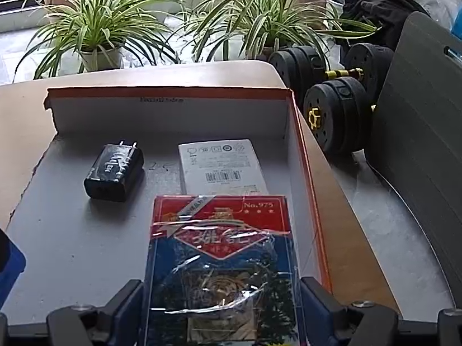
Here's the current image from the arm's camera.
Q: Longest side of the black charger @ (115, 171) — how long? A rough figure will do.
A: Around 53 mm
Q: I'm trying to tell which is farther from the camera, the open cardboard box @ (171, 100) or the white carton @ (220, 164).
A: The open cardboard box
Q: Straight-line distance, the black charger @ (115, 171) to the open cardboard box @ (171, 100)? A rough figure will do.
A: Around 92 mm
